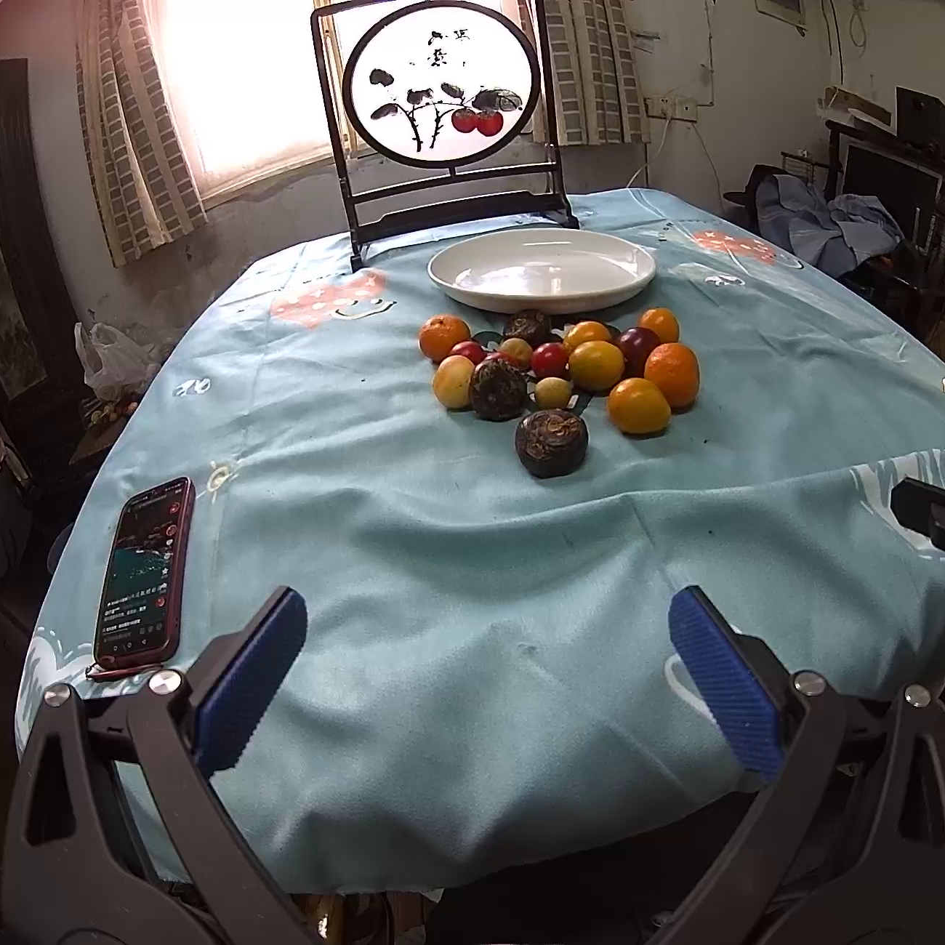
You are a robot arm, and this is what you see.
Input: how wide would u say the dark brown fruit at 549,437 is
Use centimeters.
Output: 4.4
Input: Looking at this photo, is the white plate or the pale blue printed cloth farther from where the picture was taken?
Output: white plate
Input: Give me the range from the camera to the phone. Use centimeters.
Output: 20.1
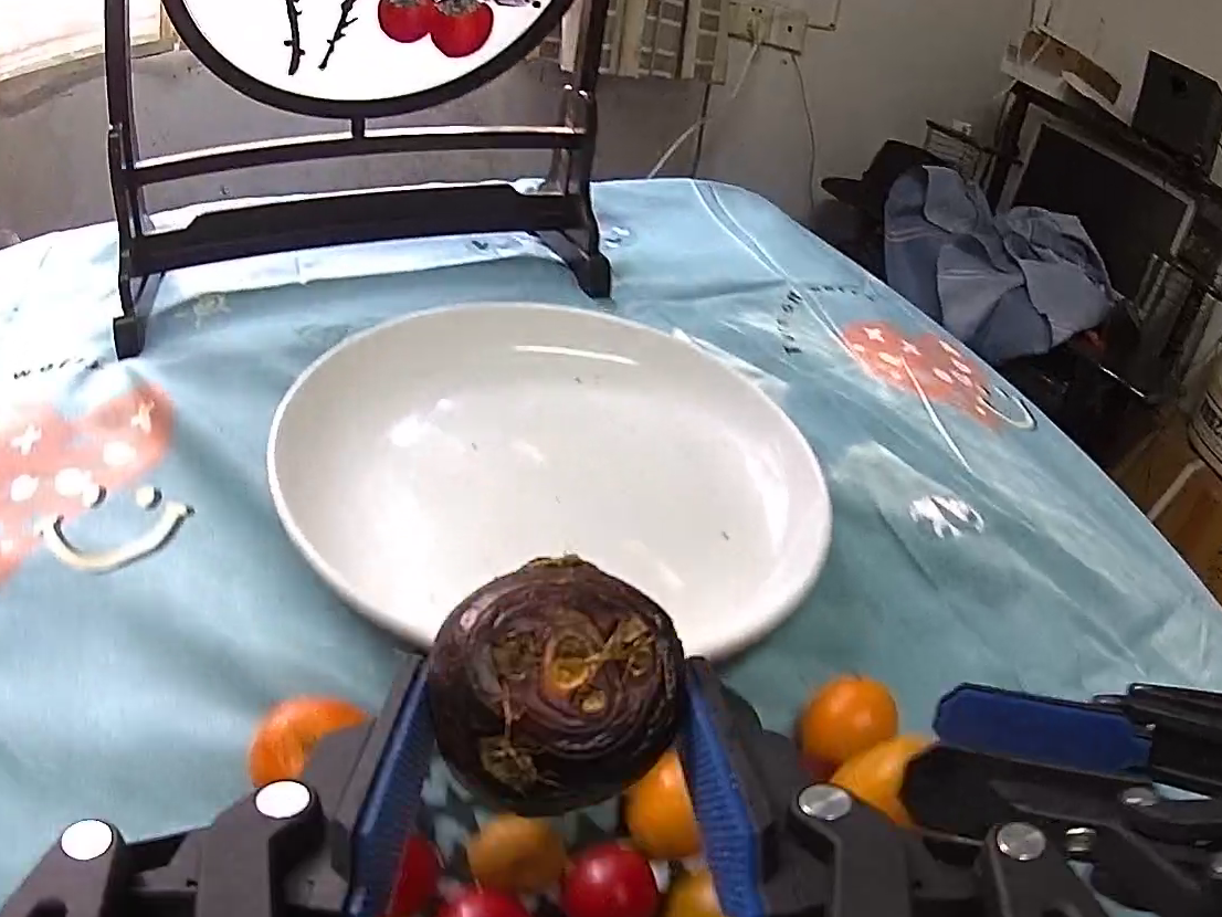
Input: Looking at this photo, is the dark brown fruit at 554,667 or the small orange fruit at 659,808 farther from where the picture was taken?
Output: small orange fruit
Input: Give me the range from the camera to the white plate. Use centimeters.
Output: 33.2
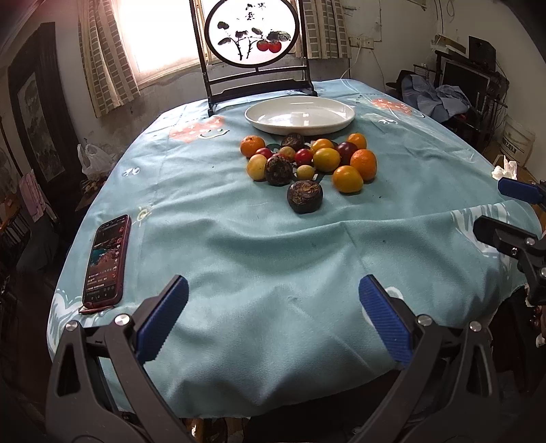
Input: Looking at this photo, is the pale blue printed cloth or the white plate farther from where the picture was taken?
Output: white plate
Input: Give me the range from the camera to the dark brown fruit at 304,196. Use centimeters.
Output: 24.6
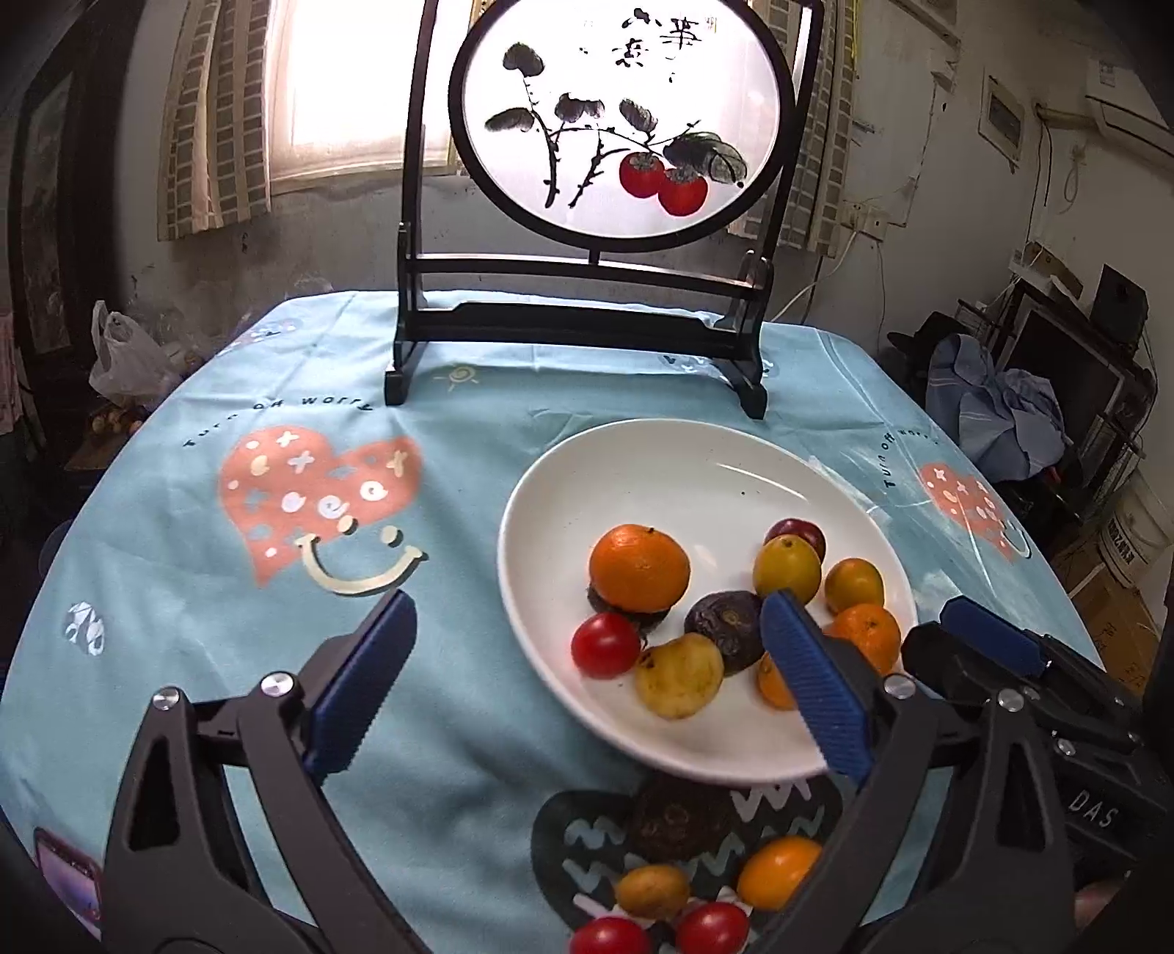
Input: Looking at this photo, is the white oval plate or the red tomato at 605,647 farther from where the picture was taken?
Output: white oval plate
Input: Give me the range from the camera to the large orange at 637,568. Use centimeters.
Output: 18.3
